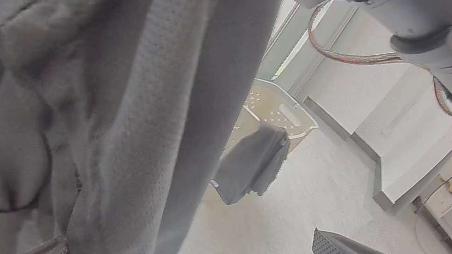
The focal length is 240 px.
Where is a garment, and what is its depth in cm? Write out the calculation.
Position in the image: (254, 159)
Edge pixels: (221, 197), (286, 132)
Size in pixels = √((286 - 221)² + (197 - 132)²) = 92 px
Physical size ≈ 24.8 cm
Depth = focal length × physical size / size in pixels = 240 × 24.8 / 92 = 64.7 cm
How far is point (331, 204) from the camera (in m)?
1.156
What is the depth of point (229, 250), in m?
0.669
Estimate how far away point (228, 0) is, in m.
0.078
